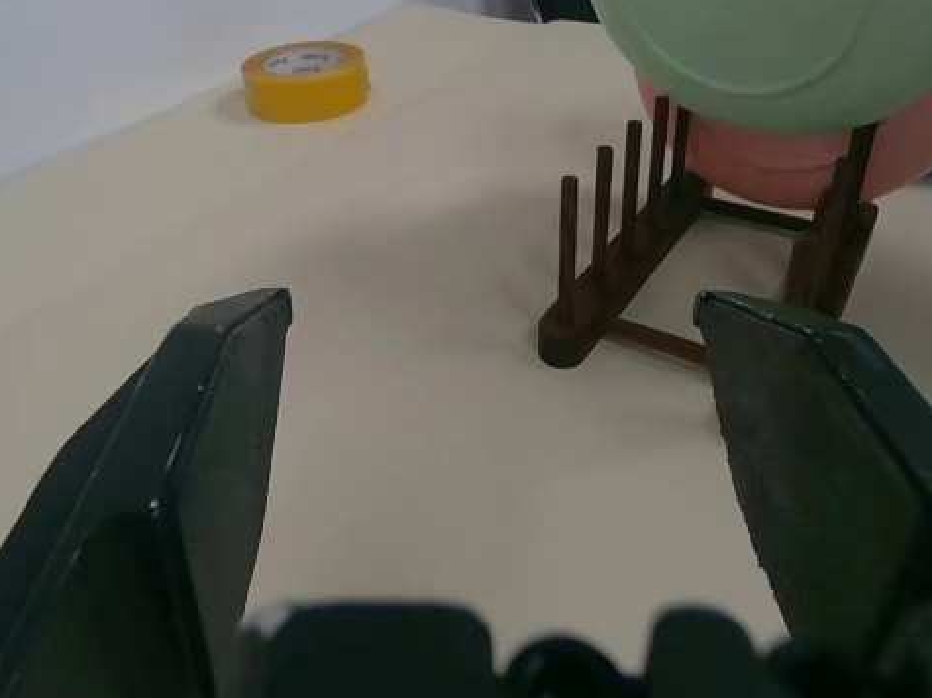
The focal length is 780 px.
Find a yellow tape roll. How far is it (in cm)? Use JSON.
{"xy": [301, 79], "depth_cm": 61.3}
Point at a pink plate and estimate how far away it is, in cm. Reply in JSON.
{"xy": [762, 167], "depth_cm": 36.3}
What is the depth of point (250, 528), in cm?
7.8
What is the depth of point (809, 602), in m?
0.073
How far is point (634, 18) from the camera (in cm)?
30.0
